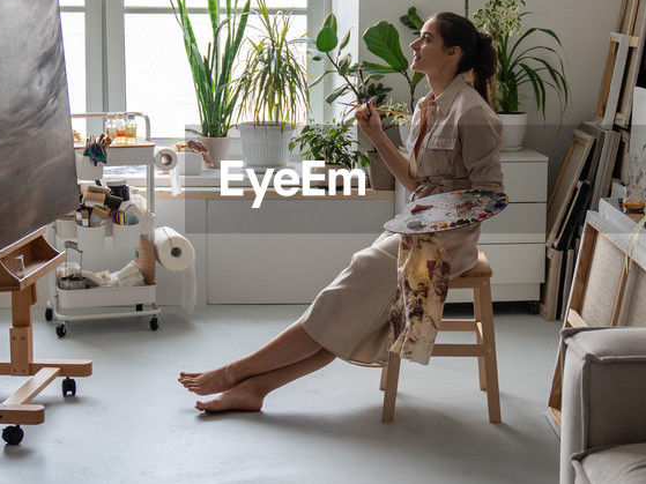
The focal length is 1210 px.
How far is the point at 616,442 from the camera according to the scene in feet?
8.39

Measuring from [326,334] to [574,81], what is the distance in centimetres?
208

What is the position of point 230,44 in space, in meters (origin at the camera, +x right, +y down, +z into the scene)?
(-0.41, -0.87, 5.35)

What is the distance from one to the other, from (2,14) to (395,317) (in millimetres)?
1445

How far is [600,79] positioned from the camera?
5.22m

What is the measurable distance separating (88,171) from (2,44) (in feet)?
4.82

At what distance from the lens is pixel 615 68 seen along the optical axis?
491cm

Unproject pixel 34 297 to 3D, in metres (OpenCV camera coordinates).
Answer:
(-0.93, 0.18, 4.03)

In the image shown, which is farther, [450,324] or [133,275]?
[133,275]

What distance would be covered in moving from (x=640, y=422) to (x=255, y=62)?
10.4ft

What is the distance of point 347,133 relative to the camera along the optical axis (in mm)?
5366

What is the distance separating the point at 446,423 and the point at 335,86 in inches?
85.9

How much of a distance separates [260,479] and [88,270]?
1941 mm

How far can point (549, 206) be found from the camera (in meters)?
5.16

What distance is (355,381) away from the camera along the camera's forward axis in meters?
4.20

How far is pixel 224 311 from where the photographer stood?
5101 millimetres

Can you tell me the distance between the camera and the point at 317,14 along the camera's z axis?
18.4ft

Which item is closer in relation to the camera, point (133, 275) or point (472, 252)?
point (472, 252)

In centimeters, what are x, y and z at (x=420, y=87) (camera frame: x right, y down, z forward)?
(41, -66, 510)

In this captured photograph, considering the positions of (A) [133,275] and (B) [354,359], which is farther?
(A) [133,275]

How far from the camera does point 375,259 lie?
3.72m
